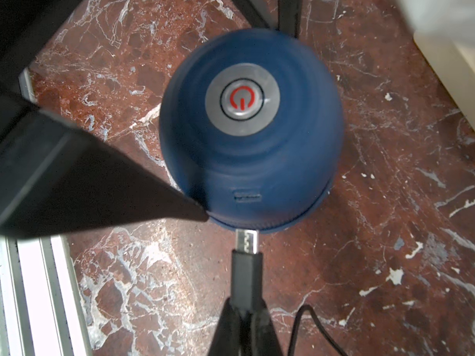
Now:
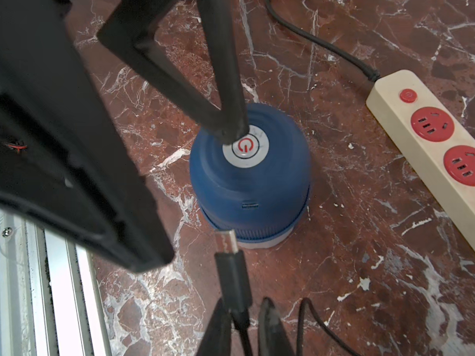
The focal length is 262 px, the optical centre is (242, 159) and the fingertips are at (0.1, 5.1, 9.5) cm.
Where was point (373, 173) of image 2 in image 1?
[416, 134]
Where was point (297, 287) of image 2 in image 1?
[309, 277]
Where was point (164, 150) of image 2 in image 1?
[146, 101]
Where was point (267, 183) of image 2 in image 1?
[275, 162]
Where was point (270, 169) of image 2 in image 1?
[280, 139]
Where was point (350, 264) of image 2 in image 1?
[379, 251]
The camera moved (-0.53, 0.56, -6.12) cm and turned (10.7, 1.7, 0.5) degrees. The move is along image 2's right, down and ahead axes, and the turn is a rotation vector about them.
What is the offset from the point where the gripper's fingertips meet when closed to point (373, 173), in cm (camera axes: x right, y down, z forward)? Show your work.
Match in image 1: (416, 134)
Lens distortion: small
Without the rotation = (416, 134) rotated by (-10.7, -1.7, -0.5) degrees = (405, 182)
Disparity in x = 405 - 373 = 32 px
Pixels from centre = 405 - 242 = 163 px
Depth = (focal length × move right - pixels from centre × move ahead) / disparity = (262 × (-0.53) - 163 × (-6.12)) / 32 = (-138.86 - (-997.56)) / 32 = 858.7 / 32 = 26.8 cm
Right of the camera = (x - centre x) × depth / focal length = (373 - 242) × 26.8 / 262 = 13.4 cm
Down from the camera = (y - centre y) × depth / focal length = (173 - 159) × 26.8 / 262 = 1.4 cm
From the fingertips = (right, down, depth) - fingertips = (13.4, 1.4, 26.8) - (0.1, 5.1, 9.5) = (13.3, -3.7, 17.3) cm
Between the fingers? no
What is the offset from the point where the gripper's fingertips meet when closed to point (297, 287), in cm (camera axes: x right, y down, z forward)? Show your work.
Match in image 1: (309, 277)
Lens distortion: small
Without the rotation = (309, 277) rotated by (-10.7, -1.7, -0.5) degrees = (309, 340)
Disparity in y = 340 - 287 = 53 px
Pixels from centre = 340 - 159 = 181 px
Depth = (focal length × move down - pixels from centre × move ahead) / disparity = (262 × 0.56 - 181 × (-6.12)) / 53 = (146.72 - (-1107.72)) / 53 = 1254.44 / 53 = 23.7 cm
Right of the camera ≈ 5.0 cm
Down from the camera ≈ 10.9 cm
From the fingertips = (right, down, depth) - fingertips = (5.0, 10.9, 23.7) - (0.1, 5.1, 9.5) = (4.9, 5.8, 14.2) cm
Between the fingers? no
